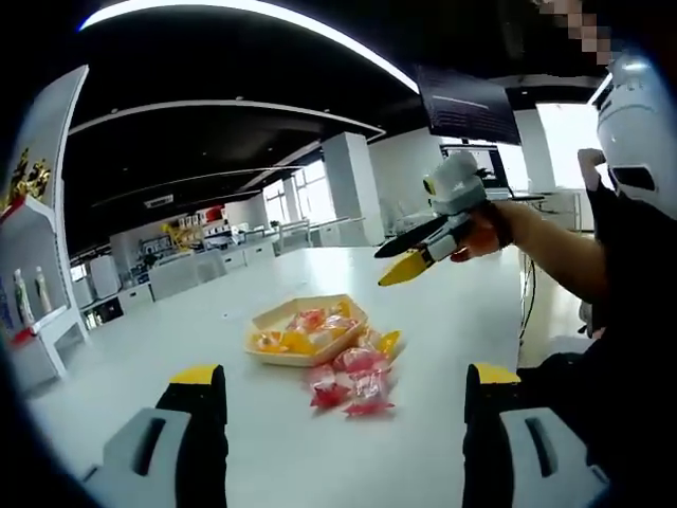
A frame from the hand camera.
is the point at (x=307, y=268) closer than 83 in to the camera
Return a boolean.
true
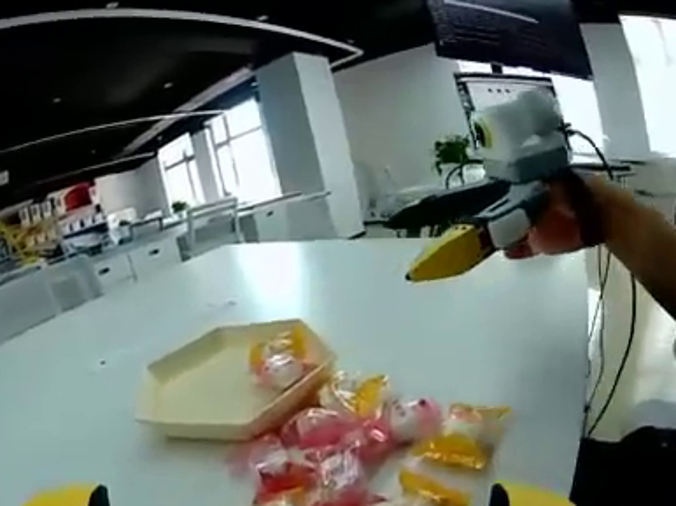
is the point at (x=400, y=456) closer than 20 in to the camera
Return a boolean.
true
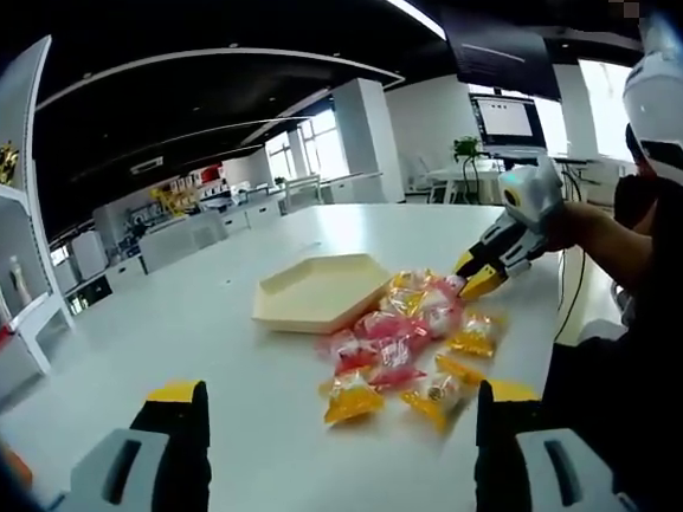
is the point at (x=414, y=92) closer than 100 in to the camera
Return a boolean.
false
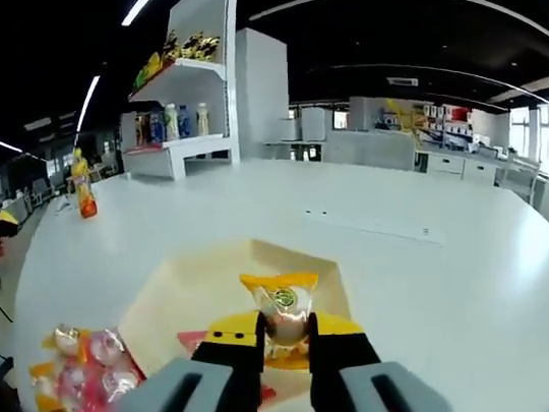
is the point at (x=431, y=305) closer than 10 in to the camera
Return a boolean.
true
